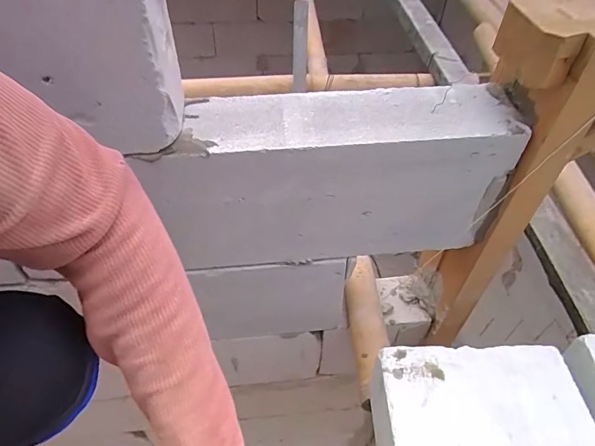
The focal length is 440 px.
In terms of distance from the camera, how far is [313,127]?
45.4cm

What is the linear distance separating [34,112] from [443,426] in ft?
1.395

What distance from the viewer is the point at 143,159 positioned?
1.424 feet

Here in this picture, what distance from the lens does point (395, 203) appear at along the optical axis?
51.3cm

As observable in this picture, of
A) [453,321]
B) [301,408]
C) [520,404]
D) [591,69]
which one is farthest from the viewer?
[301,408]

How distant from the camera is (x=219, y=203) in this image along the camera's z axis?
48.9 centimetres

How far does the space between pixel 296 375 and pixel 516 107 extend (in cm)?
60.1

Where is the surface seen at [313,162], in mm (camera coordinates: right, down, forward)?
(17, -63, 453)

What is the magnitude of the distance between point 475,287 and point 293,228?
0.310 meters

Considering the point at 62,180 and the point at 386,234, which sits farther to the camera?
the point at 386,234

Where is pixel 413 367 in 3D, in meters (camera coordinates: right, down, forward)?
(0.122, 0.152, 0.462)

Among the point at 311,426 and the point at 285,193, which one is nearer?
the point at 285,193

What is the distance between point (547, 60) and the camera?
38.8 cm

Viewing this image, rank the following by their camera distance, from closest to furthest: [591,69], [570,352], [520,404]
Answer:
[591,69]
[520,404]
[570,352]

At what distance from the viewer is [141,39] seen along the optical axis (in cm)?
34.6

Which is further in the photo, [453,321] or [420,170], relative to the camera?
[453,321]

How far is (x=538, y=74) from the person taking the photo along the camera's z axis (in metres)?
0.400

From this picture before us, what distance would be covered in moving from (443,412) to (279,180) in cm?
28.6

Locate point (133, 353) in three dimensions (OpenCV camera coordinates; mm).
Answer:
(-113, 91, 302)

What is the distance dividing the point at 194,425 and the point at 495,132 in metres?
0.390

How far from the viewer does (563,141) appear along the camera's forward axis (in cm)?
44.6

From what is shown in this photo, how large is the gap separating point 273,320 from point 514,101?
17.96 inches

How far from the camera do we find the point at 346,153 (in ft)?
1.475
